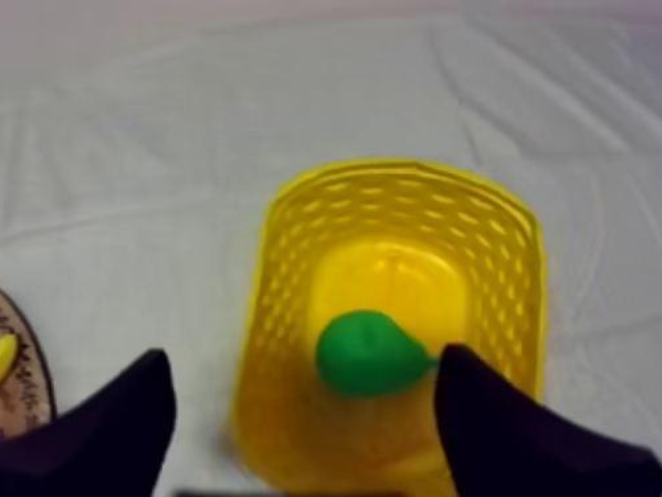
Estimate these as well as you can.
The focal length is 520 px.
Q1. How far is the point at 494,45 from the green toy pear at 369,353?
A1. About 34.5 centimeters

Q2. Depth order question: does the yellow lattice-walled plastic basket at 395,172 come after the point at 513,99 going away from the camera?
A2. No

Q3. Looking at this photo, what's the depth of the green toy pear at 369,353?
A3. About 33.9 centimeters

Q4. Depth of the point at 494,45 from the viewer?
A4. About 48.2 centimeters

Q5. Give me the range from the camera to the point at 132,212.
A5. About 42.2 centimeters

